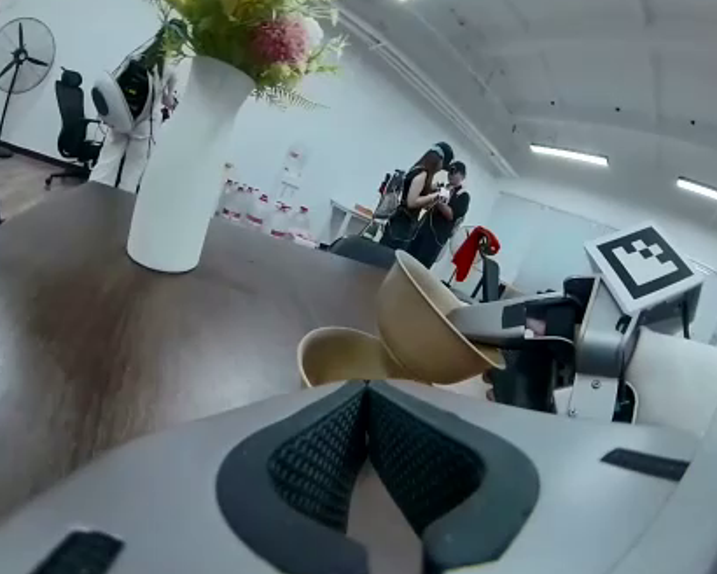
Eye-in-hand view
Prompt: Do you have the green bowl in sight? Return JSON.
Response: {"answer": false}

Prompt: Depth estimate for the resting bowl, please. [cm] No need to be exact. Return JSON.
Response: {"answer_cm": 23}

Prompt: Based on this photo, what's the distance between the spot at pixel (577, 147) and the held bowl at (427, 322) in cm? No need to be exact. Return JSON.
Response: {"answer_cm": 546}

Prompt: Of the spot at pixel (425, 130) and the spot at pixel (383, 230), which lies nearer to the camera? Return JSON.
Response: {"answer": "spot at pixel (383, 230)"}

